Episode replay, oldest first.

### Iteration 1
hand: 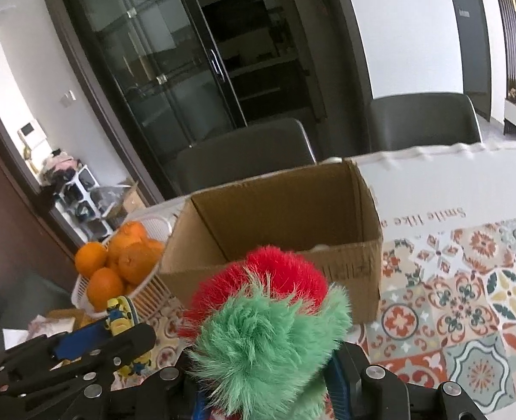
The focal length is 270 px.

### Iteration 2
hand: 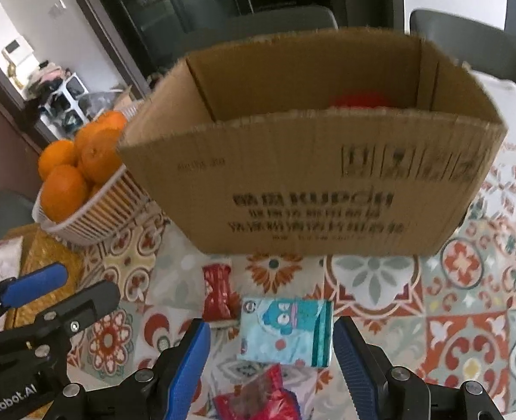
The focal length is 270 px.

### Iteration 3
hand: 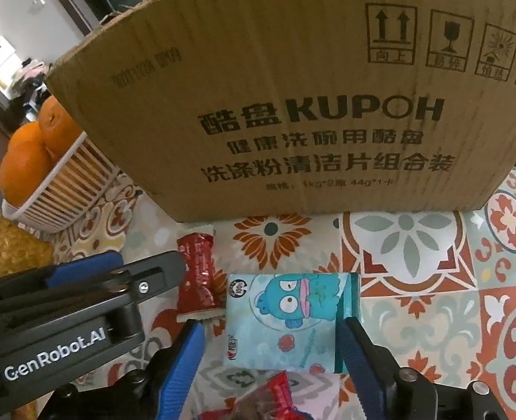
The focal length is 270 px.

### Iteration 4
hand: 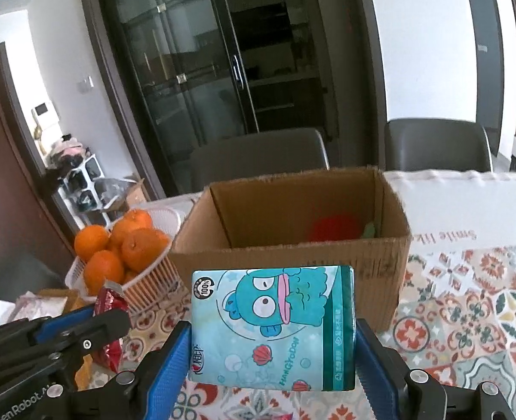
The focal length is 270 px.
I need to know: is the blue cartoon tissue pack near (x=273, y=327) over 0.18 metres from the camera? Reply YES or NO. NO
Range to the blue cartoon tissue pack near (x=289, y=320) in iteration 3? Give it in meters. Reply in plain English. From where the picture was taken, the blue cartoon tissue pack near (x=289, y=320) in iteration 3 is about 0.12 metres away.
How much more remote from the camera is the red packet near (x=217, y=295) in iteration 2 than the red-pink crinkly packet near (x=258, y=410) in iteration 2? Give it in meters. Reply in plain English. Measured from the camera, the red packet near (x=217, y=295) in iteration 2 sits behind the red-pink crinkly packet near (x=258, y=410) in iteration 2 by 0.07 metres.
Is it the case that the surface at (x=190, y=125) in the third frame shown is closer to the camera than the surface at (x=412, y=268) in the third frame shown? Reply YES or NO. YES
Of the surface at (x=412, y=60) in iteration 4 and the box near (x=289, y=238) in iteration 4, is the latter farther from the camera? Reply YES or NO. NO
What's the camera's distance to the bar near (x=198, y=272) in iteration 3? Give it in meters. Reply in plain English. The bar near (x=198, y=272) in iteration 3 appears at a camera distance of 0.16 metres.
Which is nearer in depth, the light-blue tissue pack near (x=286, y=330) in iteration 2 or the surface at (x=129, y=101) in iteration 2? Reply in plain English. Between the light-blue tissue pack near (x=286, y=330) in iteration 2 and the surface at (x=129, y=101) in iteration 2, the one closer to the camera is the light-blue tissue pack near (x=286, y=330) in iteration 2.
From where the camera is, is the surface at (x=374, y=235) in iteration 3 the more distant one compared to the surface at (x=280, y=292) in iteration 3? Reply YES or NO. YES
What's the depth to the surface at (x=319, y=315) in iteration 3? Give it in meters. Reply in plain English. The estimated depth of the surface at (x=319, y=315) in iteration 3 from the camera is 0.12 metres.
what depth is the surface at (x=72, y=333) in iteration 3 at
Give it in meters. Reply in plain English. Looking through the camera, the surface at (x=72, y=333) in iteration 3 is about 0.05 metres away.
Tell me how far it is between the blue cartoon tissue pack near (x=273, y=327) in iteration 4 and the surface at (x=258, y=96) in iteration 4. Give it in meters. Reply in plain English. The surface at (x=258, y=96) in iteration 4 lies at a distance from the blue cartoon tissue pack near (x=273, y=327) in iteration 4 of about 1.85 metres.
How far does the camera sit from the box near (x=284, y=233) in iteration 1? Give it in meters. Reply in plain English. The distance between the lens and the box near (x=284, y=233) in iteration 1 is 0.40 metres.
